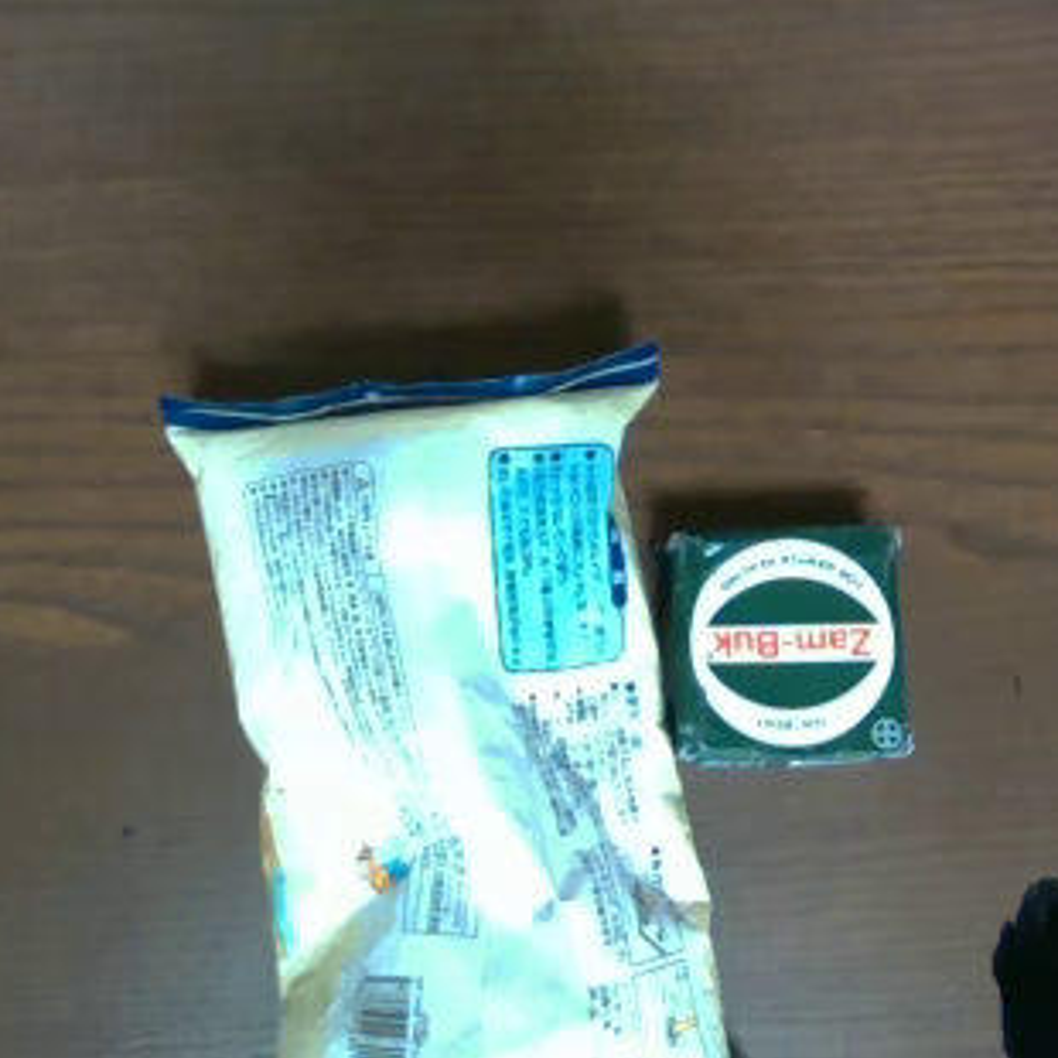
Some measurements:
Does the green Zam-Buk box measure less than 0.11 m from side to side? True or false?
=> True.
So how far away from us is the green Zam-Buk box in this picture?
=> 0.298 m.
